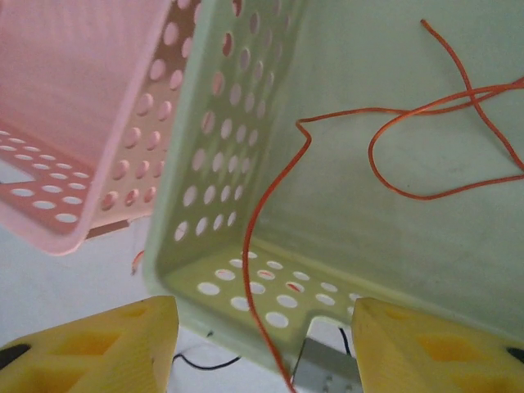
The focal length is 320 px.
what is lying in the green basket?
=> an orange-red cord
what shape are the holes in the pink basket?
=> the holes are round to oval.
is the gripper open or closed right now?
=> it's open
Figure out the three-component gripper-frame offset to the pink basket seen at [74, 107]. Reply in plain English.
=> To get to the pink basket seen at [74, 107]: 0.133 meters to the left, 0.027 meters up and 0.158 meters forward.
